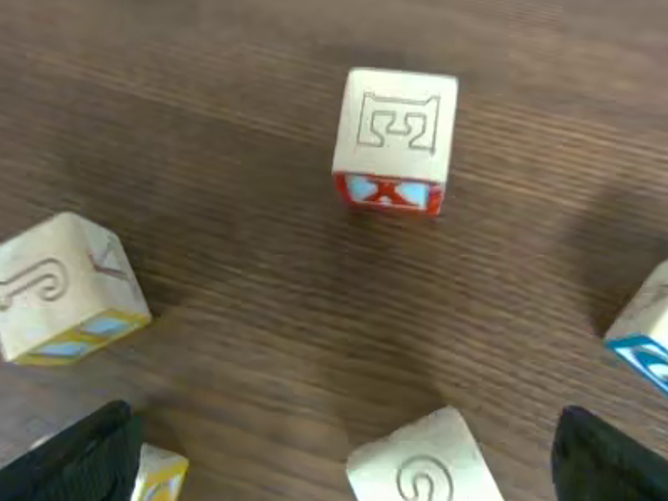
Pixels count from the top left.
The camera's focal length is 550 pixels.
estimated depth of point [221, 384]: 166 millimetres.
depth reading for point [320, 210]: 176 millimetres.
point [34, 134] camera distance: 192 millimetres.
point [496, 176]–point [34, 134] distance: 160 millimetres.
